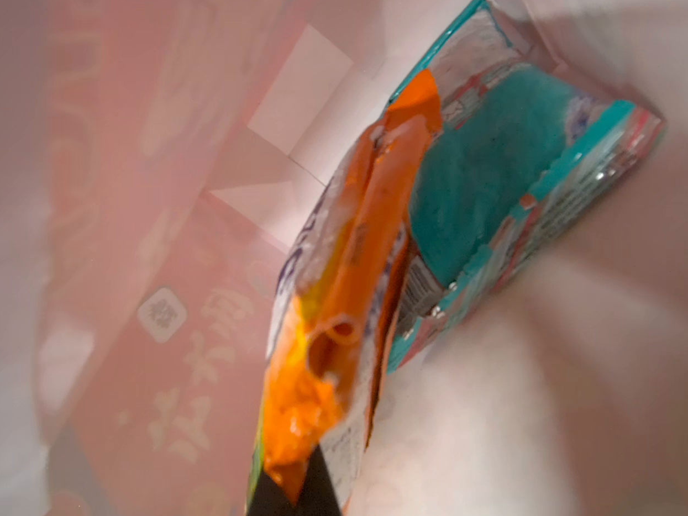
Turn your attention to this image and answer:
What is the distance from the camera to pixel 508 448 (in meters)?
0.191

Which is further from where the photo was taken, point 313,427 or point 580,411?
point 580,411

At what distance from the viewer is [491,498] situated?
7.61 inches

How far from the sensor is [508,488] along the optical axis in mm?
189

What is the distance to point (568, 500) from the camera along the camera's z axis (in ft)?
0.569

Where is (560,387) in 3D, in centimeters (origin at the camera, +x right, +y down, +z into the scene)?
(9.1, 5.2, 18.0)

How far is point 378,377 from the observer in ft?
0.388

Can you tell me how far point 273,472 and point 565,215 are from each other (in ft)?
0.530

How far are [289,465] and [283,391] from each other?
0.044ft

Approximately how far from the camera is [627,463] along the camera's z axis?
162mm

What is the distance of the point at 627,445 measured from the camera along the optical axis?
0.163m

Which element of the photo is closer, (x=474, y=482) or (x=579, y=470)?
(x=579, y=470)

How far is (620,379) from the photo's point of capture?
0.166 meters

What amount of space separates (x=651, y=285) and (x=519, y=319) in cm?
5.1

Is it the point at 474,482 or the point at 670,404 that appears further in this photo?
the point at 474,482

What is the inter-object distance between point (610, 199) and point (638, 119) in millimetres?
31

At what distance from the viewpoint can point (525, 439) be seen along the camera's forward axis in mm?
187

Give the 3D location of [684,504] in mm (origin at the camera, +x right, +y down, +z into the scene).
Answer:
(115, 78, 151)

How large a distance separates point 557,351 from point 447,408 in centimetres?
6.3

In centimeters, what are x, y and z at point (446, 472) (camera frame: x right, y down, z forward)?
(5.1, 10.3, 21.0)

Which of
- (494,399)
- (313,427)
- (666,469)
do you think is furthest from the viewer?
(494,399)

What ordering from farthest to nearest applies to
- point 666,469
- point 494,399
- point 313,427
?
point 494,399, point 666,469, point 313,427
